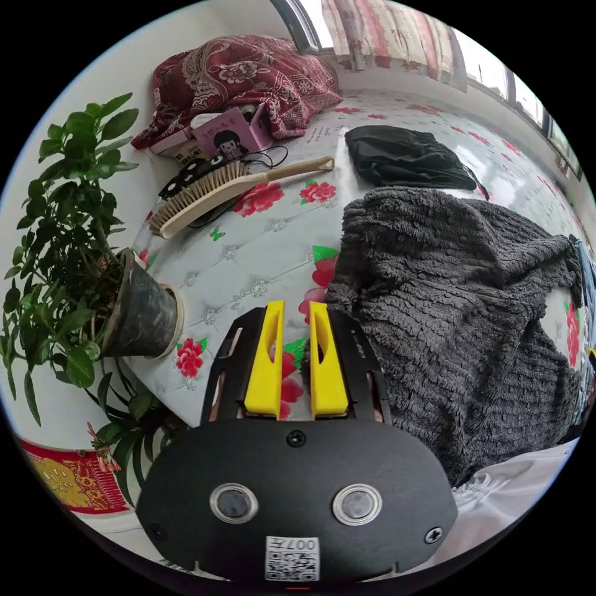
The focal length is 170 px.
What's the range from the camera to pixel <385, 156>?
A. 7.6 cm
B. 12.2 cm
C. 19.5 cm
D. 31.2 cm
D
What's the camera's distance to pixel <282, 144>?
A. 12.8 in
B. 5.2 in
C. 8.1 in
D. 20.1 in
D
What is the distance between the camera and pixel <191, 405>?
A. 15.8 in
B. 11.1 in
B
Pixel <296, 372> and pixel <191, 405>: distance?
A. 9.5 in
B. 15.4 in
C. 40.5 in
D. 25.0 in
A
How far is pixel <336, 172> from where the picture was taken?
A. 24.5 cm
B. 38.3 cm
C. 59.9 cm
B
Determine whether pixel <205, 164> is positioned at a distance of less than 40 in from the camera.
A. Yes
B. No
A
